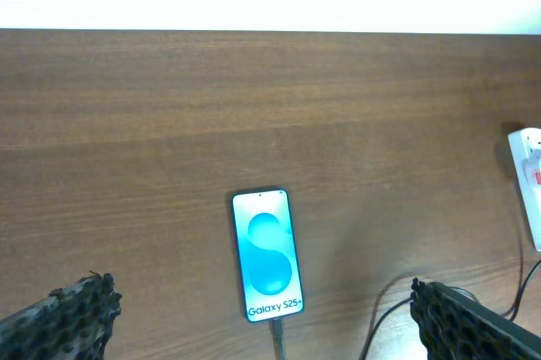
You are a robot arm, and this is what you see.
Operator: Distance between end-effector fingertips and the phone?
[1] 21.5 cm
[2] 9.6 cm
[3] 14.4 cm
[4] 32.2 cm
Robot: 4
